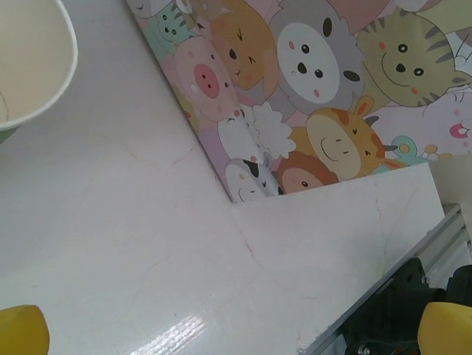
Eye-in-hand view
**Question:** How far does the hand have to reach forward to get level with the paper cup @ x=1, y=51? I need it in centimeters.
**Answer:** Approx. 15 cm

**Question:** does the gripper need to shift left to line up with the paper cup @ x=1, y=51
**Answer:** Yep

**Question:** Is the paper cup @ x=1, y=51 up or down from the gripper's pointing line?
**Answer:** Up

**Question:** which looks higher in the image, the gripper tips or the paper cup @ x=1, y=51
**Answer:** The paper cup @ x=1, y=51

